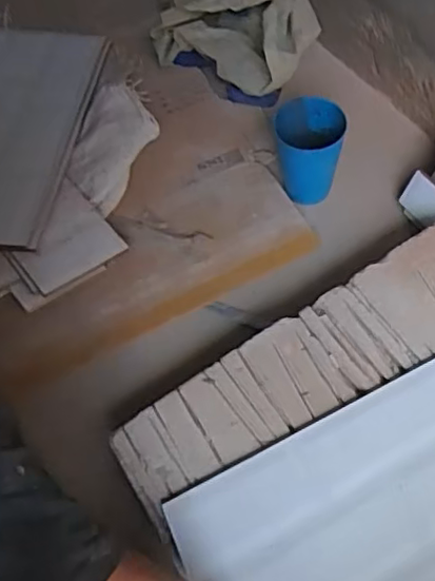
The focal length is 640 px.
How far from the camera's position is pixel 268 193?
0.76m

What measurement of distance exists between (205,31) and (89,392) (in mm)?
482

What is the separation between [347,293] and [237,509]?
0.22 m

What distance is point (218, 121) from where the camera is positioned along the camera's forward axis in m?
0.83

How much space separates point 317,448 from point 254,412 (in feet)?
0.21

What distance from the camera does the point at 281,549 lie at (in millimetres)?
515

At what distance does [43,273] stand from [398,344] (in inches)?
14.44

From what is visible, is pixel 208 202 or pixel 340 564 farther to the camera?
pixel 208 202

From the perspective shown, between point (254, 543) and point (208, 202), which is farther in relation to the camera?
point (208, 202)

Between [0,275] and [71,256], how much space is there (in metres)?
0.08

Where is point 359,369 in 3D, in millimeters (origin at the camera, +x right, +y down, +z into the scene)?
(132, 71, 587)

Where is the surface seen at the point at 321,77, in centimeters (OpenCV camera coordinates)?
(15.5, -31.9, 91.3)

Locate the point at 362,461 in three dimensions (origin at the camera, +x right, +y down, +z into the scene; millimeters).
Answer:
(122, 138, 537)

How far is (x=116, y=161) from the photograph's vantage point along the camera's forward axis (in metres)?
0.77

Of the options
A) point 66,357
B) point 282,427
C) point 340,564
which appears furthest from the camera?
point 66,357

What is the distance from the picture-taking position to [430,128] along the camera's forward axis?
77.5 centimetres

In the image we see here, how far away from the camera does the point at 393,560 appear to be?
1.654 ft

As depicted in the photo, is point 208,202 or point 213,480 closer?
point 213,480

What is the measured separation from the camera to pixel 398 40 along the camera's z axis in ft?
2.47

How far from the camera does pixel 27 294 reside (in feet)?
2.32

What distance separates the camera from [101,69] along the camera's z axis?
0.88m

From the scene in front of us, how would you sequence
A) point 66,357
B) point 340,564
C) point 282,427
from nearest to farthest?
point 340,564, point 282,427, point 66,357

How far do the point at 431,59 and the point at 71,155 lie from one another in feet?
1.47
